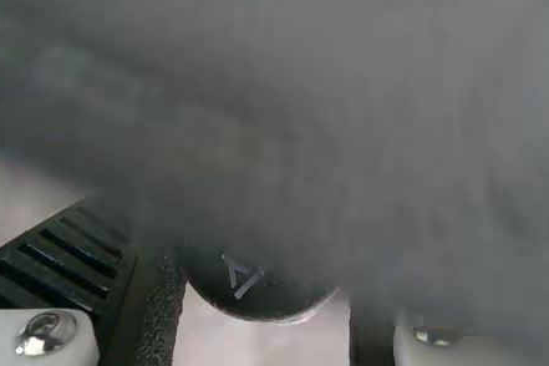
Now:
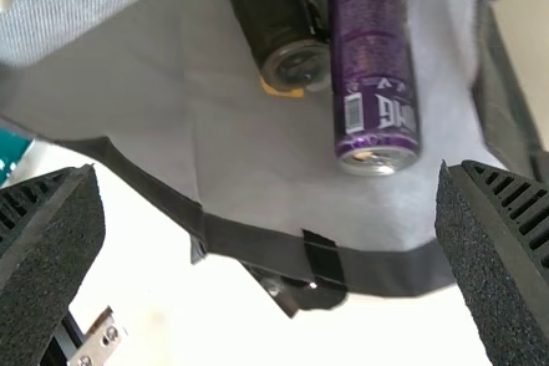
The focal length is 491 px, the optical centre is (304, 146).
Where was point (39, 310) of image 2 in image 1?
on the gripper
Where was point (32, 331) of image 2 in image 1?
on the gripper
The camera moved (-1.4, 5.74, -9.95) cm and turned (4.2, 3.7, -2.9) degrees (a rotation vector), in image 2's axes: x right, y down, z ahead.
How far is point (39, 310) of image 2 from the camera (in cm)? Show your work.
In image 1: it moves with the camera, so can't triangulate
Estimated depth ≈ 8.5 cm
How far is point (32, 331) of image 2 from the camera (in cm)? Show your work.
In image 1: it moves with the camera, so can't triangulate
Estimated depth ≈ 8.3 cm
